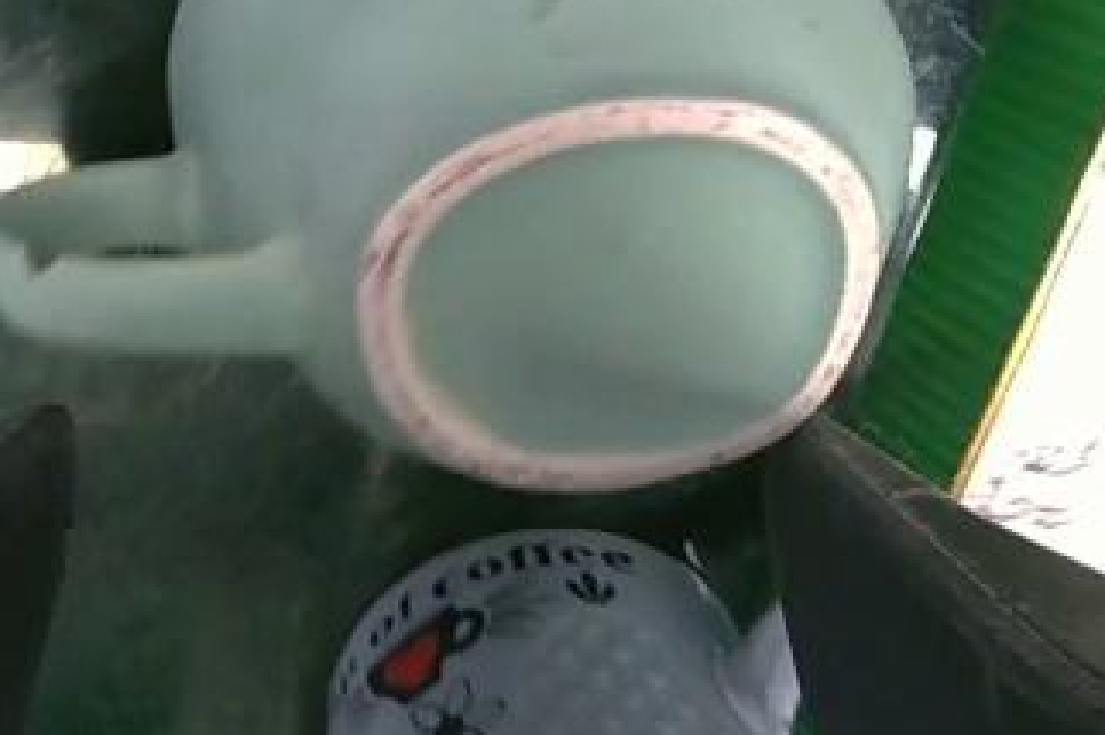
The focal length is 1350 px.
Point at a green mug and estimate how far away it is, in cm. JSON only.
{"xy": [543, 80], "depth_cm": 12.3}
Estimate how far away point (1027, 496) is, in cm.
22.1
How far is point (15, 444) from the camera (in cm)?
13.3
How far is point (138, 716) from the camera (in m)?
0.222
